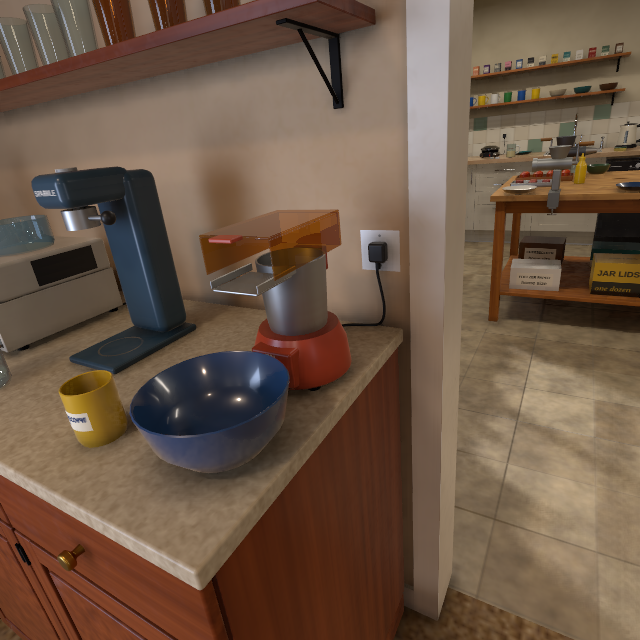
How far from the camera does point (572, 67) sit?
438.8 cm

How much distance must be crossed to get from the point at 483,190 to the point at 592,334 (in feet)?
8.309

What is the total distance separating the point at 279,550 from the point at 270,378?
0.772 feet

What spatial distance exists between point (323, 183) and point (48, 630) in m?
1.156

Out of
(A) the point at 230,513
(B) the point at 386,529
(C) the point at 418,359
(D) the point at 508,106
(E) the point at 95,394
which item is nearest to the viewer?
(A) the point at 230,513

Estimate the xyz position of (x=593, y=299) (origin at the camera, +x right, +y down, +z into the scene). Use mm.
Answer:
(1687, -126, 2638)

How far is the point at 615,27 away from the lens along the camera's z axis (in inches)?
162.12

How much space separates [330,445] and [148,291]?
51.2 cm

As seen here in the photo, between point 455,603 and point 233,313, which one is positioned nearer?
point 233,313

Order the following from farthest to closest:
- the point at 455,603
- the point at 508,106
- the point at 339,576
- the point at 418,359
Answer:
1. the point at 508,106
2. the point at 455,603
3. the point at 418,359
4. the point at 339,576

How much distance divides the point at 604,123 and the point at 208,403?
5.354 meters

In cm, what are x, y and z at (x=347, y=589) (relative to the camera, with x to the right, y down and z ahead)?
(5.3, 52.2, 82.8)

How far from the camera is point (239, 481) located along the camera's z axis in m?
0.534

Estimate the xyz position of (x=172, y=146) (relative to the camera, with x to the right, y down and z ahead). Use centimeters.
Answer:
(-35.8, -42.2, 103.9)

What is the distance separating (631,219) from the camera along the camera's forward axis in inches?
163.35

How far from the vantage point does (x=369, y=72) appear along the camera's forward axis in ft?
2.470

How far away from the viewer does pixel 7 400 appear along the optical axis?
77.7 centimetres

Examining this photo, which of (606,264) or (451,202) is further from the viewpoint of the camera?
(606,264)

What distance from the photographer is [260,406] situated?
651 mm

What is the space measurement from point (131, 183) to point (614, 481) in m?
1.886

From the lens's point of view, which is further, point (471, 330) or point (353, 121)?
point (471, 330)

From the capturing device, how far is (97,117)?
1.127 m

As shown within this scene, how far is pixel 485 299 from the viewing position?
3.373 m
